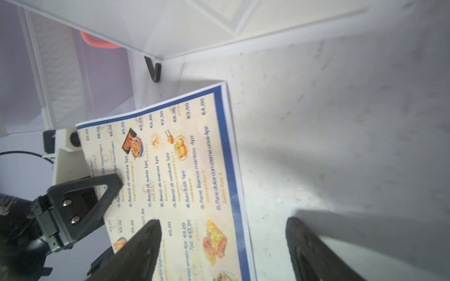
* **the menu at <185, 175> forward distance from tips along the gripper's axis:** 67 mm
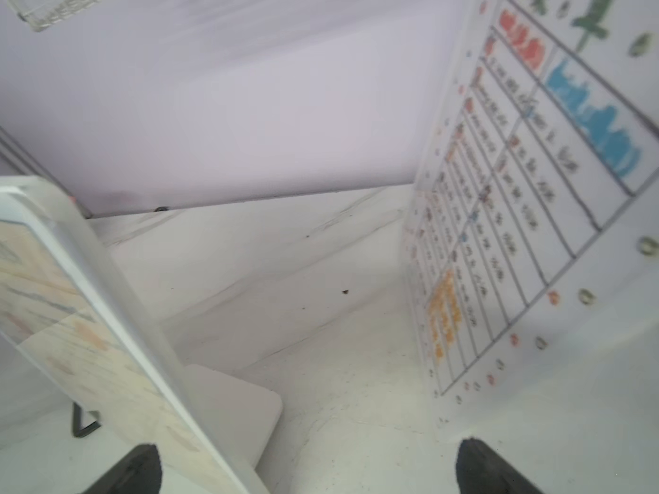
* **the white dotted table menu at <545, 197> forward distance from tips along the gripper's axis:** 91 mm
